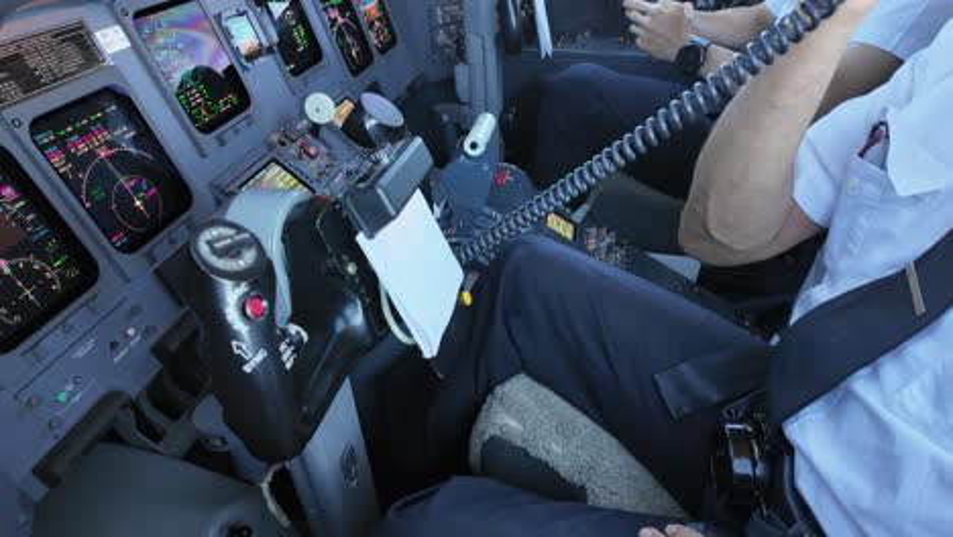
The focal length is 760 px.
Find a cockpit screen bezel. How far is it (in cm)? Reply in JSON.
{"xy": [127, 149], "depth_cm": 95.2}
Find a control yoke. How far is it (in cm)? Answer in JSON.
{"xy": [269, 330], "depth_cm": 63.8}
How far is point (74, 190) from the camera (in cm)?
86.9
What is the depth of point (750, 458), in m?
0.79
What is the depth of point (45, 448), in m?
0.80
